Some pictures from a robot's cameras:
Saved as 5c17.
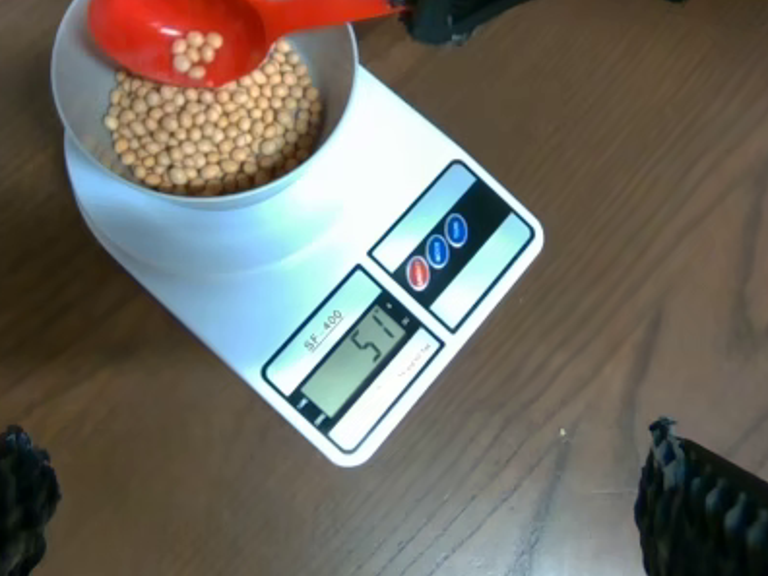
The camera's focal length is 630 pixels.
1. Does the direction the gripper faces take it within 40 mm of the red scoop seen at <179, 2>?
nope
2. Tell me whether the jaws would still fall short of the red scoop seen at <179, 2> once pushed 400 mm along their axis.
nope
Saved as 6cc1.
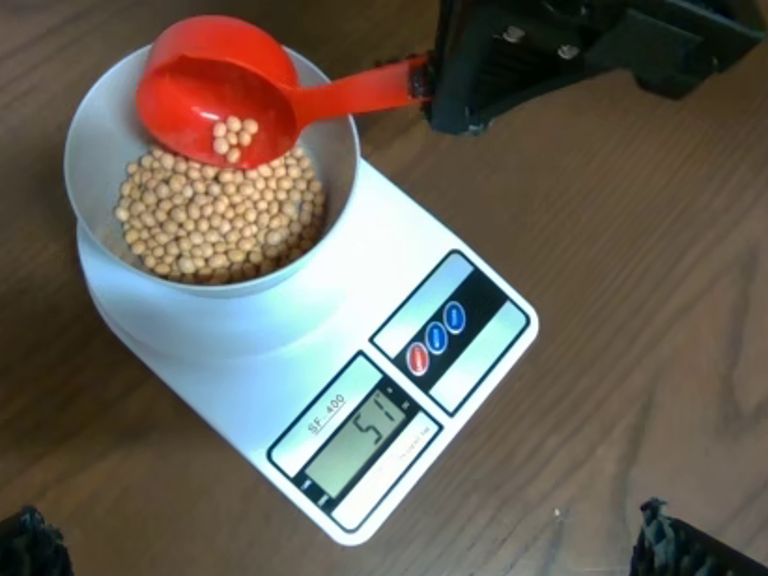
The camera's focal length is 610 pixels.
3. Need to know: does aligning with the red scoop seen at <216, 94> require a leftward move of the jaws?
yep
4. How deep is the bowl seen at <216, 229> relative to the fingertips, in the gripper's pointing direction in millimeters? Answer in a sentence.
The remaining forward travel before the fingers are even with the bowl seen at <216, 229> is 196 mm.
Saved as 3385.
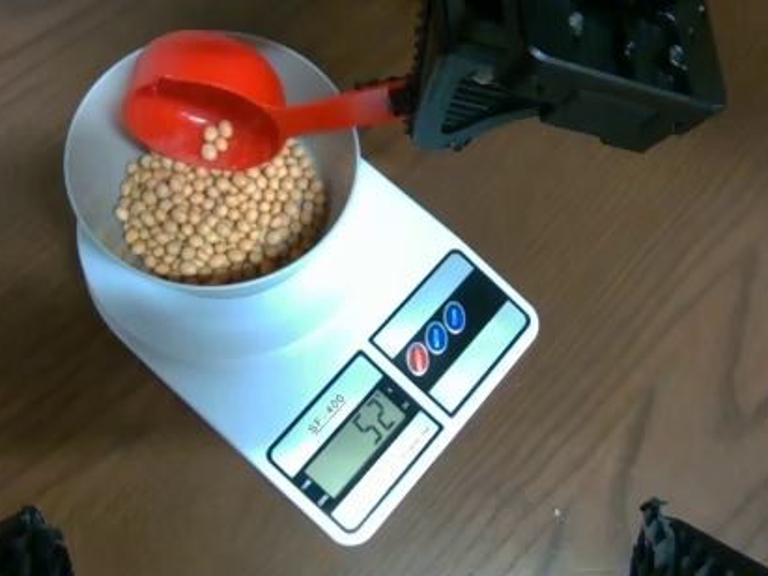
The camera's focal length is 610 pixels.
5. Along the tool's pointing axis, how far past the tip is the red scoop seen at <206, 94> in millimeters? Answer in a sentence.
Counting only the direction the gripper points, the red scoop seen at <206, 94> is ahead of the jaw tips by 185 mm.
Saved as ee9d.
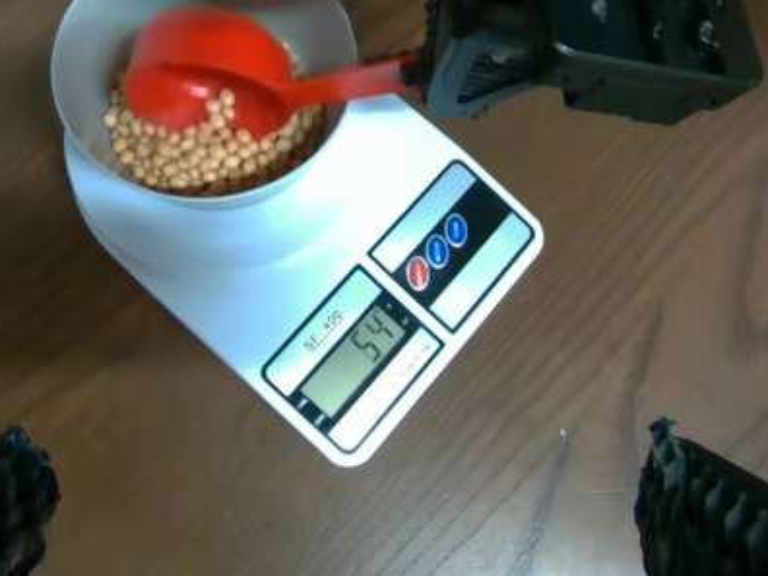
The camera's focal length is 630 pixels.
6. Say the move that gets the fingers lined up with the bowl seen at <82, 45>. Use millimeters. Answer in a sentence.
The in-plane displacement between the gripper axis and the bowl seen at <82, 45> amounts to 109 mm to the left and 34 mm up.
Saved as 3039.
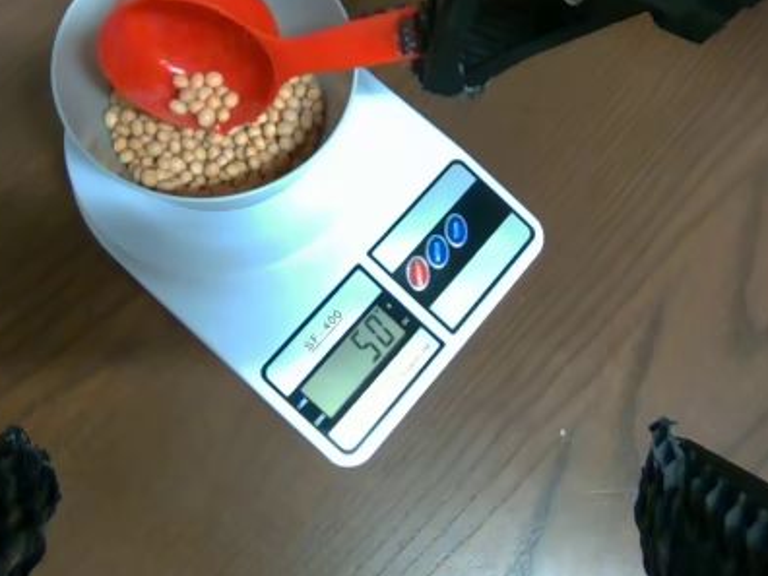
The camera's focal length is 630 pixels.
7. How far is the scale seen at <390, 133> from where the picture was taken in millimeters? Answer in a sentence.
The estimated depth of the scale seen at <390, 133> from the camera is 311 mm.
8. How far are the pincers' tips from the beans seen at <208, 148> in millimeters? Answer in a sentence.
Measured at the fingertips, my distance to the beans seen at <208, 148> is 202 mm.
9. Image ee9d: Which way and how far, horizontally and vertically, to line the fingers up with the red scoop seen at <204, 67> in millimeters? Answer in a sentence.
To line the gripper up with the red scoop seen at <204, 67>, it should move 53 mm to the left and 30 mm up.
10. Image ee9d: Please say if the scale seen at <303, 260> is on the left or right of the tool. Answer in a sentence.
Compared with the jaws, the scale seen at <303, 260> is off to the left.
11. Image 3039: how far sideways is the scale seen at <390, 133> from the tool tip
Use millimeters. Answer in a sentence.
Seen from the wrist camera, the scale seen at <390, 133> is offset from the fingertips by 21 mm to the right.
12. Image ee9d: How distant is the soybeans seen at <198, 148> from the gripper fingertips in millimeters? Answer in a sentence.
The Euclidean distance from the gripper fingertips to the soybeans seen at <198, 148> is 203 mm.
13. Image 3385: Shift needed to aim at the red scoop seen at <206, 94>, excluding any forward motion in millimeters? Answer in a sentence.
In its own frame, the gripper should go toward the red scoop seen at <206, 94> by 56 mm to the left and 53 mm up.
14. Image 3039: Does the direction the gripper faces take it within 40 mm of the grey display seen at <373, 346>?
nope
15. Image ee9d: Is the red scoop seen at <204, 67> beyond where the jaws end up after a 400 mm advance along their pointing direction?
nope
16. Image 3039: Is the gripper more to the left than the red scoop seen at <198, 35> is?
nope
